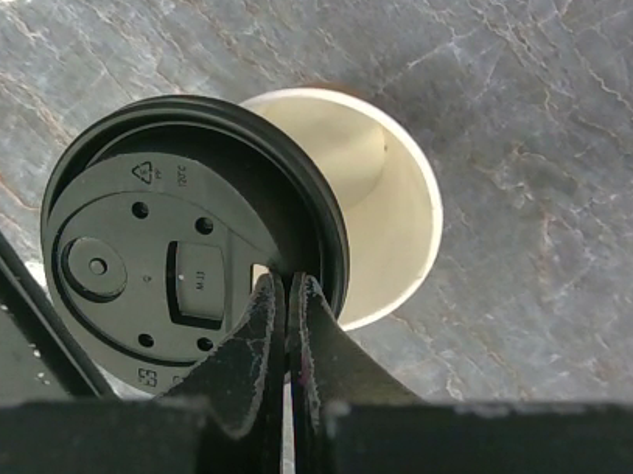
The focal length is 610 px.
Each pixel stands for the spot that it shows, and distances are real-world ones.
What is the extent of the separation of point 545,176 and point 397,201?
8.3cm

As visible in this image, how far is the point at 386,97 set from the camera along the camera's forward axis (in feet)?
0.906

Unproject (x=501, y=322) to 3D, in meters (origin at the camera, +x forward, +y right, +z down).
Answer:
(0.321, 0.096, 0.044)

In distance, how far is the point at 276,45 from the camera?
0.269 m

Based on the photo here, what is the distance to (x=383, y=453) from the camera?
0.033 metres

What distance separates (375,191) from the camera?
0.283m

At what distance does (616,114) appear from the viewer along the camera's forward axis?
0.274 meters

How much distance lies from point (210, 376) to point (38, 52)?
0.803ft

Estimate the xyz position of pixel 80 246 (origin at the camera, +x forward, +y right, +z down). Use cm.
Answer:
(15.8, -6.2, 0.2)

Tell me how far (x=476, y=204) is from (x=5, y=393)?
0.289 meters

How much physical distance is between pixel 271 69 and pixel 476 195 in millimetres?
114

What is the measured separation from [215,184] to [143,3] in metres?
0.162

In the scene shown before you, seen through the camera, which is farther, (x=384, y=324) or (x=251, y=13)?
(x=384, y=324)

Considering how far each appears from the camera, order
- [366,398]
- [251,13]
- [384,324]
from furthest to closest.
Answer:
1. [384,324]
2. [251,13]
3. [366,398]

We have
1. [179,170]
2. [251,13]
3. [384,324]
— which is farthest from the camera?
[384,324]

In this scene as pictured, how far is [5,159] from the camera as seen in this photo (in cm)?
29.8

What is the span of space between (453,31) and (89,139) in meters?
0.172

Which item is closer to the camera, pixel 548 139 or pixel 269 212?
pixel 269 212

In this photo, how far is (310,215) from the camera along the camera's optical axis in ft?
0.523

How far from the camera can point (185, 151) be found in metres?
0.143

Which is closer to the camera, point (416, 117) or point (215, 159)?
point (215, 159)

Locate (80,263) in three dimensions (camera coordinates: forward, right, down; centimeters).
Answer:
(16.0, -6.3, 0.7)

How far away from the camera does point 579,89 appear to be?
10.65 inches
